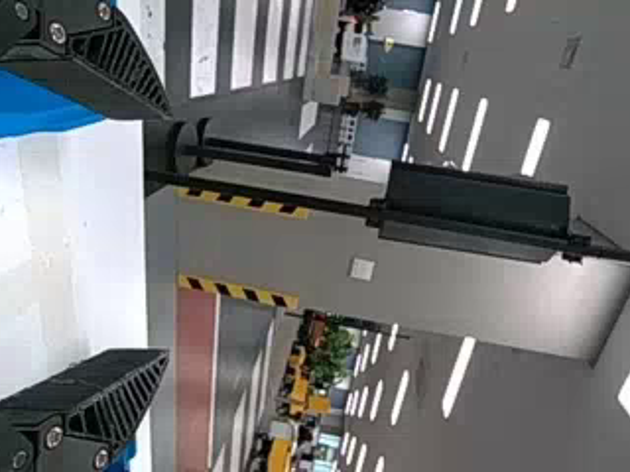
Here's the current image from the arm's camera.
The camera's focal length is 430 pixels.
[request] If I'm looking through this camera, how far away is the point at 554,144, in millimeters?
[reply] 3624 millimeters
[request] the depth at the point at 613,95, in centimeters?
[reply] 287.1 centimeters
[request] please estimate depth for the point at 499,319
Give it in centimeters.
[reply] 250.3 centimeters
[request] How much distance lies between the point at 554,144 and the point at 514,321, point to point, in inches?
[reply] 76.4 inches
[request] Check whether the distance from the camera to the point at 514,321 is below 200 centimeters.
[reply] No
